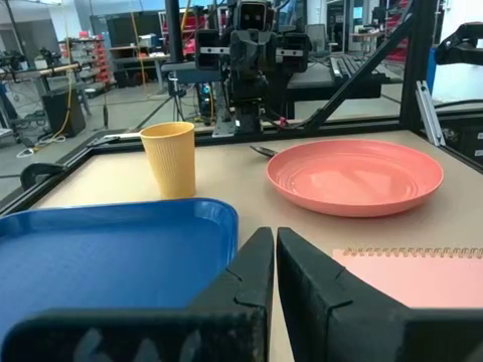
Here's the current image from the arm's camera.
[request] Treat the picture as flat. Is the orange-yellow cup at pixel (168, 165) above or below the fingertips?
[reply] above
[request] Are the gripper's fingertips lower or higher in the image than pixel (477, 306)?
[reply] higher
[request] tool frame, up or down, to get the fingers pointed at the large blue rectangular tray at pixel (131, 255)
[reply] down
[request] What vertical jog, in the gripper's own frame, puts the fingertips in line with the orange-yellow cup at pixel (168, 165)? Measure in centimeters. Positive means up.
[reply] -8.0
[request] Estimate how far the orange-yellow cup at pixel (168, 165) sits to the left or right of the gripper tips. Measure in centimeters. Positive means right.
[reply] -12.1
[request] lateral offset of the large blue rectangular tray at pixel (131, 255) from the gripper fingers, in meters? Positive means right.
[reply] -0.141
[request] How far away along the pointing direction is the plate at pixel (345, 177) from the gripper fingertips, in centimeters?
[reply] 36.1
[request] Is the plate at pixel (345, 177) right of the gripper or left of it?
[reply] right
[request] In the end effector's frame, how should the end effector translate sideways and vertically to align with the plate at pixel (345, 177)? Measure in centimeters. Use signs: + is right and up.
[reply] [13.8, -9.9]
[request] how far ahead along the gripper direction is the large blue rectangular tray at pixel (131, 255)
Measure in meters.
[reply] 0.227
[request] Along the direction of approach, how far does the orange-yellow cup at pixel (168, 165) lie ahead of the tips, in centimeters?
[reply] 35.7
